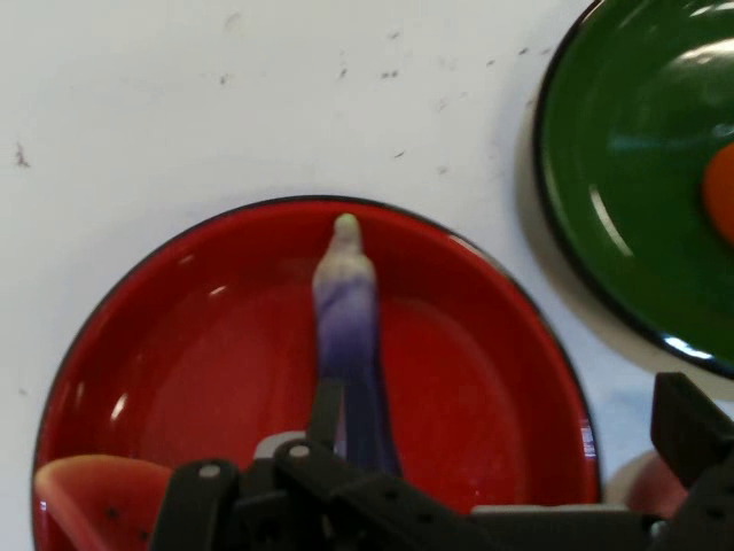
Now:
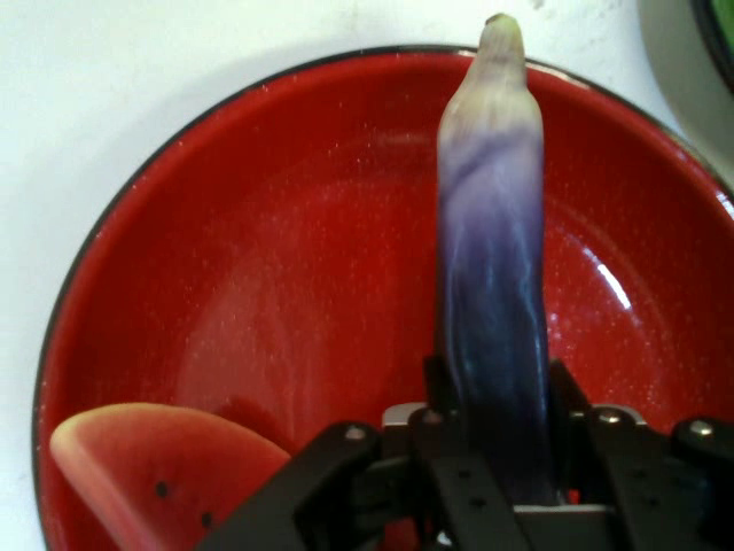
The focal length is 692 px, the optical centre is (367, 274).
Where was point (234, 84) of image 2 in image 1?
[221, 209]
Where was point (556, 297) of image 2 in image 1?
[431, 385]
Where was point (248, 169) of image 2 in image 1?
[216, 270]
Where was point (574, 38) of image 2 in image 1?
[465, 196]
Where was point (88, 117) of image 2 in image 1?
[117, 225]
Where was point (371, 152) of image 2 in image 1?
[307, 265]
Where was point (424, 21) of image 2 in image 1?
[360, 176]
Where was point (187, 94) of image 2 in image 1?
[188, 214]
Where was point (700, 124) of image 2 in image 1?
[550, 266]
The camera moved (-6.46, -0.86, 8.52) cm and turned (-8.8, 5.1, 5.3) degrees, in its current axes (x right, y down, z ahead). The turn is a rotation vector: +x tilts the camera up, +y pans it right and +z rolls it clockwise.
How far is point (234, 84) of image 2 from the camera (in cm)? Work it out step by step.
In image 1: (221, 209)
Lens distortion: small
With the camera's turn undone = (221, 209) rotated by (8.8, -5.1, -5.3) degrees = (140, 114)
Shift in x = 140 − 234 = -94 px
Pixels from centre = 140 − 367 = -227 px
Depth = (focal length × move right − pixels from centre × move ahead) / shift = (692 × (-6.46) − (-227) × 8.52) / (-94) = (-4470.32 − (-1934.04)) / (-94) = -2536.28 / (-94) = 27.0 cm
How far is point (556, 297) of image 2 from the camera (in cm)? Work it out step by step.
In image 1: (431, 385)
Lens distortion: small
With the camera's turn undone = (431, 385) rotated by (8.8, -5.1, -5.3) degrees = (374, 274)
Shift in x = 374 − 556 = -182 px
Pixels from centre = 374 − 367 = 7 px
Depth = (focal length × move right − pixels from centre × move ahead) / shift = (692 × (-6.46) − 7 × 8.52) / (-182) = (-4470.32 − 59.64) / (-182) = -4529.96 / (-182) = 24.9 cm
